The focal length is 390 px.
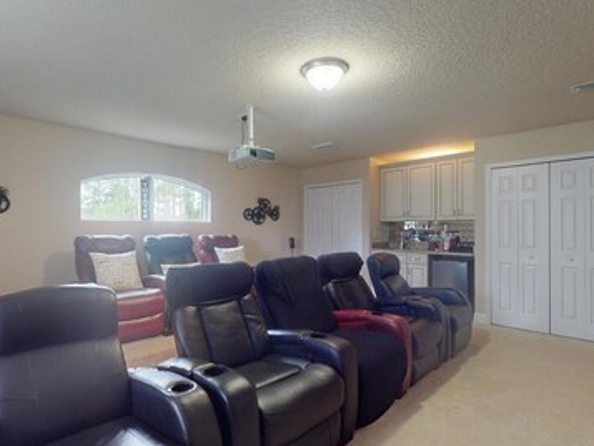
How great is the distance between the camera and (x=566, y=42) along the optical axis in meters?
2.73

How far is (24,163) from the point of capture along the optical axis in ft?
13.7

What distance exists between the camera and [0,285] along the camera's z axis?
13.1 ft

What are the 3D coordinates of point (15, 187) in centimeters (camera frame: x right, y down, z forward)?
(-313, -39, 412)

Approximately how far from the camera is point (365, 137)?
5344 mm

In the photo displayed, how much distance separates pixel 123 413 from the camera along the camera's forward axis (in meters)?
1.78

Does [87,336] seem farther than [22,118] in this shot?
No

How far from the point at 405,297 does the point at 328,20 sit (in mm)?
2741

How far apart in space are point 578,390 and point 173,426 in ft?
10.6

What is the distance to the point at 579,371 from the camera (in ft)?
12.0

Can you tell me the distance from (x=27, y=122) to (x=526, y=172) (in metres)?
5.94

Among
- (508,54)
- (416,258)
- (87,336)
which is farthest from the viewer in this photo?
(416,258)

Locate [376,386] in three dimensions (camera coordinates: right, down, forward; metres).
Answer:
(0.52, 1.10, 2.64)

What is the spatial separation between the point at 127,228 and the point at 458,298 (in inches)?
164

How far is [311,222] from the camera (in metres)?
7.55

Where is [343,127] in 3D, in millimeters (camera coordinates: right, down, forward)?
(533, -1154, 4826)

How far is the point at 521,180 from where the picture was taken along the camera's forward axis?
511 centimetres

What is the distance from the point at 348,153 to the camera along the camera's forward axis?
6434 mm

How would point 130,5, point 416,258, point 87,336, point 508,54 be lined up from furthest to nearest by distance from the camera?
point 416,258, point 508,54, point 130,5, point 87,336

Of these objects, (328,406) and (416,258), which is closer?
(328,406)

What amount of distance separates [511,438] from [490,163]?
147 inches

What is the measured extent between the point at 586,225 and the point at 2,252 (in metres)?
6.46

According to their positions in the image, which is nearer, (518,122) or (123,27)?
(123,27)
